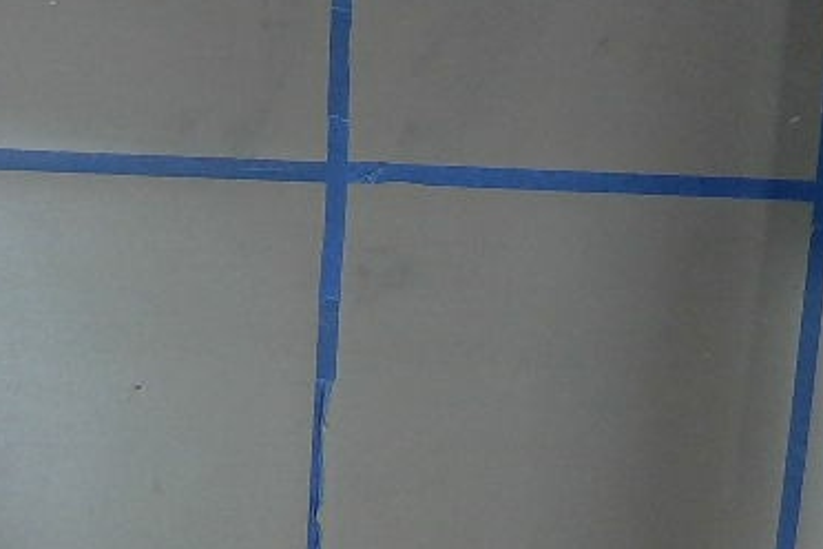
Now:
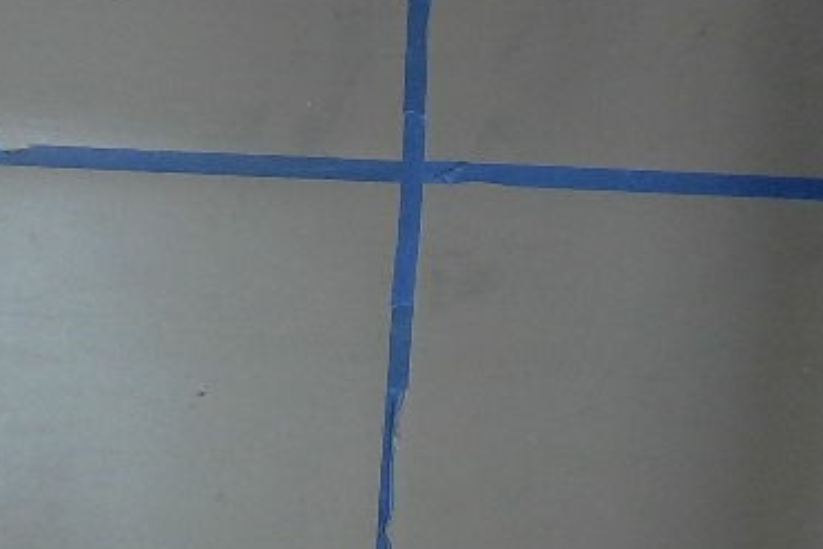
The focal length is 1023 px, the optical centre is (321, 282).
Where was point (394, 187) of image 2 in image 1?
[320, 186]
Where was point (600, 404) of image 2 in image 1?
[516, 391]
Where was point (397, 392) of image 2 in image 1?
[325, 383]
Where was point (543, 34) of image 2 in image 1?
[456, 43]
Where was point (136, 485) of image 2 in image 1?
[73, 478]
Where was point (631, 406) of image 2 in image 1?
[545, 392]
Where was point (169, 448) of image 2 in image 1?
[106, 441]
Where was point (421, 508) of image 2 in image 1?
[349, 494]
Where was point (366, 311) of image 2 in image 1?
[294, 305]
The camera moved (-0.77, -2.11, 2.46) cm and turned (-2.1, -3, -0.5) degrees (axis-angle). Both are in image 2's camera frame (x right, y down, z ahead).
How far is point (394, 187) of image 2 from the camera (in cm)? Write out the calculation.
Match in image 1: (320, 186)
Lens distortion: small
Without the rotation = (320, 186) rotated by (2.1, 3, 0.5) degrees = (375, 148)
Parallax in y = 148 - 187 = -39 px
Pixels from centre = 148 - 282 = -134 px
Depth = (focal length * move down - pixels from centre * move ahead) / parallax = (1023 * (-2.11) - (-134) * 2.46) / (-39) = (-2158.53 - (-329.64)) / (-39) = -1828.89 / (-39) = 46.9 cm
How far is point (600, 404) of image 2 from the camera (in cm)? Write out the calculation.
Match in image 1: (516, 391)
Lens distortion: small
Without the rotation = (516, 391) rotated by (2.1, 3, 0.5) degrees = (571, 356)
Parallax in y = 356 - 404 = -48 px
Pixels from centre = 356 - 282 = 74 px
Depth = (focal length * move down - pixels from centre * move ahead) / parallax = (1023 * (-2.11) - 74 * 2.46) / (-48) = (-2158.53 - 182.04) / (-48) = -2340.57 / (-48) = 48.8 cm
